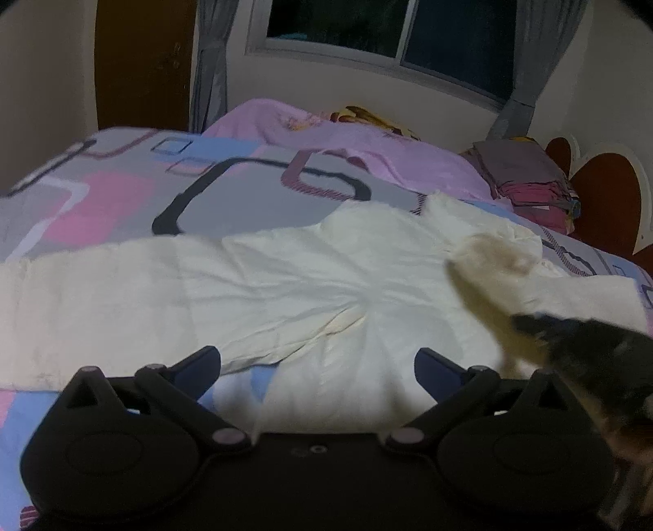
pixel (308, 326) distance from viewpoint: 22.7 centimeters
pixel (252, 239) distance from pixel (395, 414): 21.6 centimeters
estimated depth of pixel (260, 76): 142.4 centimeters
greater camera distance (pixel (395, 414), pixel (468, 41)): Pixel (468, 41)
pixel (101, 81) vs pixel (252, 239) farther: Pixel (101, 81)
